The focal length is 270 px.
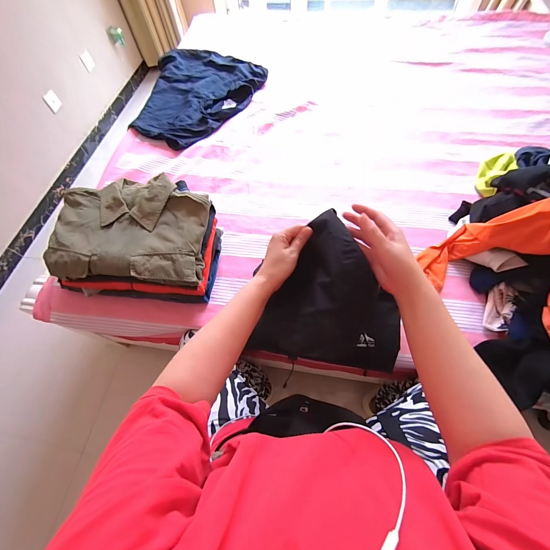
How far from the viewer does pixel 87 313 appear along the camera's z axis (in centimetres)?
80.6

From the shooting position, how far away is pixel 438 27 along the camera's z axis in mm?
1489

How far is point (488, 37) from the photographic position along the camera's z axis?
56.52 inches

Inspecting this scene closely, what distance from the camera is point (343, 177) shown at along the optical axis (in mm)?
990

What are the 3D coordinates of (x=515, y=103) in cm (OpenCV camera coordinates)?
(102.6, -73.0, 115.1)

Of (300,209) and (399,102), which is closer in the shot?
(300,209)

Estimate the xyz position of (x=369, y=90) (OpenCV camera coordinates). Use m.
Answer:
(0.413, -0.805, 1.178)

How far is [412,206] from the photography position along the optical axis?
36.47 inches

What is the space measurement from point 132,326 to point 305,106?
3.617 feet

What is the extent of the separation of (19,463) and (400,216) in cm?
194.0

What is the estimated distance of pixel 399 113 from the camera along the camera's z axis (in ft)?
3.731

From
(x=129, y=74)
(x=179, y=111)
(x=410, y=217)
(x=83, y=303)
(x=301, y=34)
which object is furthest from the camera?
(x=129, y=74)

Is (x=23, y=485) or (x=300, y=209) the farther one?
(x=23, y=485)

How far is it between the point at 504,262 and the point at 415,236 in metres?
0.236

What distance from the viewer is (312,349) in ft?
1.340

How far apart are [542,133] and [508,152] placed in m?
0.271

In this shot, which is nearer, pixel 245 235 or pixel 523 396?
pixel 523 396

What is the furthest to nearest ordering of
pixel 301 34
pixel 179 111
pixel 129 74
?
pixel 129 74
pixel 301 34
pixel 179 111

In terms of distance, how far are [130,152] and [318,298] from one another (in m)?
1.032

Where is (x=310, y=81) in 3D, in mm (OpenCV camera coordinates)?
(167, -900, 1258)

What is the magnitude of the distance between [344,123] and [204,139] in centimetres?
56.8

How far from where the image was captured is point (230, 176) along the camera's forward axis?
0.992 metres

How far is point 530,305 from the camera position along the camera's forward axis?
0.666 metres
